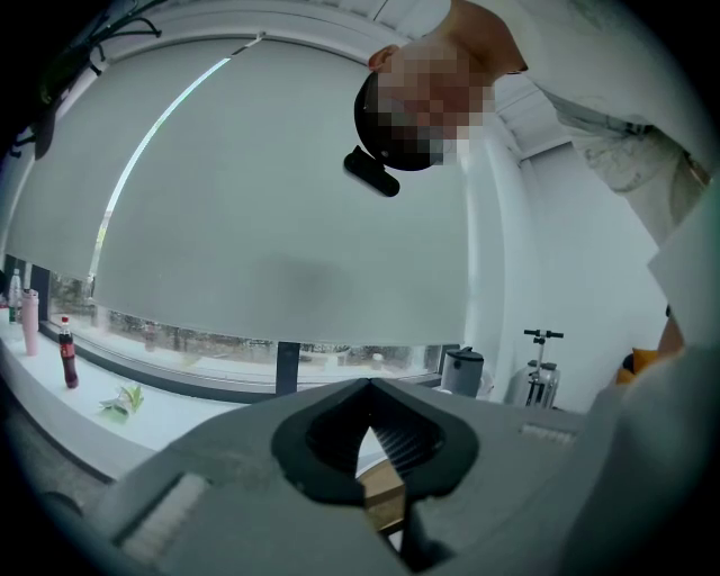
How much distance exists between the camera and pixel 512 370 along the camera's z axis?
0.825m

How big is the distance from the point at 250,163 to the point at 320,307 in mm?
574

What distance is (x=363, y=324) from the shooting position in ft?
1.966

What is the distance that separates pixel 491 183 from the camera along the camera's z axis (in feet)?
2.627

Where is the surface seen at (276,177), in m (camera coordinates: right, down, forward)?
(-0.301, -0.399, 0.493)

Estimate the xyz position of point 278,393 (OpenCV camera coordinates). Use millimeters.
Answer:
(-287, 351, 497)

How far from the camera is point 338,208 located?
0.583m

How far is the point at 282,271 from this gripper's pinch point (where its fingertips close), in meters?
0.474

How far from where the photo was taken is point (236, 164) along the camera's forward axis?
0.433 meters

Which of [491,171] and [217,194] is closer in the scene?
[217,194]

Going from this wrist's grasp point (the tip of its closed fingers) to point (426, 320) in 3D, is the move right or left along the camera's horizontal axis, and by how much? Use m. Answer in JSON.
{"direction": "right", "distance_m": 0.283}

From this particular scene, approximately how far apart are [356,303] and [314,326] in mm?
163

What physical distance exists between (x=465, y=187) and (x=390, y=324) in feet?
3.556

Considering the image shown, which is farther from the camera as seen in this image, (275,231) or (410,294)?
(410,294)

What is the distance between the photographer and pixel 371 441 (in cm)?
43.2

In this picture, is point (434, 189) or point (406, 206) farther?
point (434, 189)

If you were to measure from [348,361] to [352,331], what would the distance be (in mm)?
308

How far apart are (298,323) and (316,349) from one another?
0.940 feet

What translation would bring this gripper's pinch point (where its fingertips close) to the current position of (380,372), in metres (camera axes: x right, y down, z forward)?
(0.093, 0.395, 0.763)

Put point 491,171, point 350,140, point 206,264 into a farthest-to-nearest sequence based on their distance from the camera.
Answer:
point 491,171, point 350,140, point 206,264

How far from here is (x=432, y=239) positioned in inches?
30.64

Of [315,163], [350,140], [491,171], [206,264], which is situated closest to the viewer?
[206,264]

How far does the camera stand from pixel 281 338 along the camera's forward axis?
480mm

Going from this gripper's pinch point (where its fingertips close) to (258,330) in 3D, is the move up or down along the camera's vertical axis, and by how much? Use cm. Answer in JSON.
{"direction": "down", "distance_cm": 6.3}

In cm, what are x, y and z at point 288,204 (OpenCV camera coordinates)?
(-24.8, -29.3, 51.0)

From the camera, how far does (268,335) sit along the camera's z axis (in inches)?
18.26

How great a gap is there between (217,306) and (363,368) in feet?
2.310
